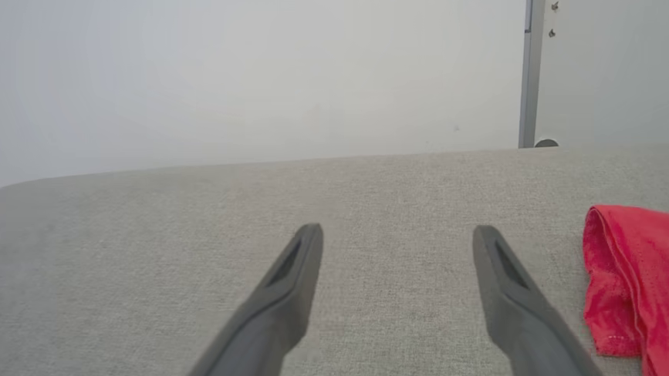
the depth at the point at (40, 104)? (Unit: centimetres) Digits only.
80
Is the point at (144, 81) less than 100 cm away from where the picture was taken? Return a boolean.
True
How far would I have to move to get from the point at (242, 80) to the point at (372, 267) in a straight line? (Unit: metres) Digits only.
0.50
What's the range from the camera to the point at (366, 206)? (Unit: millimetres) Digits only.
344
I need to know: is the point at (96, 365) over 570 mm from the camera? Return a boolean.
False
